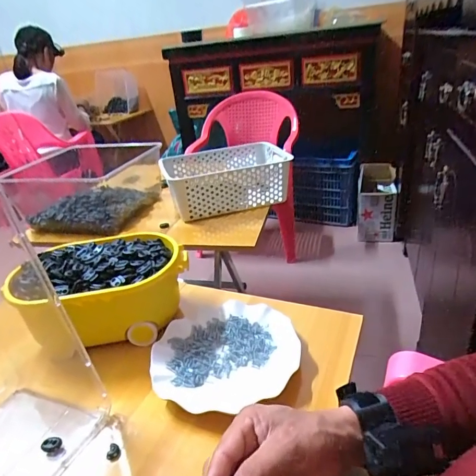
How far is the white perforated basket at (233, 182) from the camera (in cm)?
98.4
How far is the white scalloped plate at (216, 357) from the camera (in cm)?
49.6
